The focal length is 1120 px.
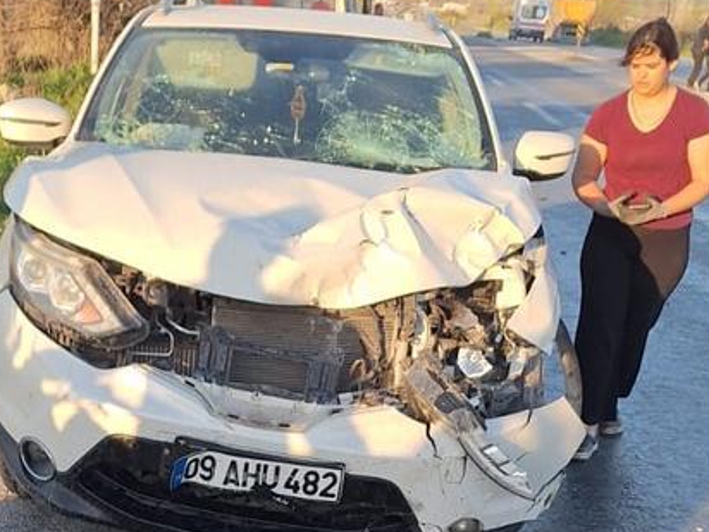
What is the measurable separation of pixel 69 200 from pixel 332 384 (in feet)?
3.53

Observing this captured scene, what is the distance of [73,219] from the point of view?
11.5 ft

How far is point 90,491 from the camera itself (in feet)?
11.0

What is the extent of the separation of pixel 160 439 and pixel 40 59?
1565cm

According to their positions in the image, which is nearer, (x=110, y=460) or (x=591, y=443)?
(x=110, y=460)

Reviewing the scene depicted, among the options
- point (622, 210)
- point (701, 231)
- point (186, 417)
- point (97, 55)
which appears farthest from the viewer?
point (97, 55)

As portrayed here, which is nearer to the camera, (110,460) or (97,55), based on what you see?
(110,460)

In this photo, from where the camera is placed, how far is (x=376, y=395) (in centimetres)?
335

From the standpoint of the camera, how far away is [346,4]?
13668 mm

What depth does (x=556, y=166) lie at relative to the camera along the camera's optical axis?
15.4 feet

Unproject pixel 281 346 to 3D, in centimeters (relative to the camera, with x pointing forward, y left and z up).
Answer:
(341, 23, -25)

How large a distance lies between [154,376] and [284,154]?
4.87ft

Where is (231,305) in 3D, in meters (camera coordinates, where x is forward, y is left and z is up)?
(3.44, 0.38, -0.12)

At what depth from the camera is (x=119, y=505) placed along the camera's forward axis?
3.36 meters

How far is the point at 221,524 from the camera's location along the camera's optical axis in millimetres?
3321

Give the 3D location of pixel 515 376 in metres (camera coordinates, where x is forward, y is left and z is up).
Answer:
(3.55, -0.50, -0.35)

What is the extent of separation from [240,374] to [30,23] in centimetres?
1526

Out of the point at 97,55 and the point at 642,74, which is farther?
the point at 97,55

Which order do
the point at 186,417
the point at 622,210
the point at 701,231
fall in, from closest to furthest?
the point at 186,417 < the point at 622,210 < the point at 701,231

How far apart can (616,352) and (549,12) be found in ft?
209

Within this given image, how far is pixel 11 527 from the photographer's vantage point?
3.73 meters

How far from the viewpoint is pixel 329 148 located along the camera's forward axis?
457 centimetres

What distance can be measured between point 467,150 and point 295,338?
162 cm
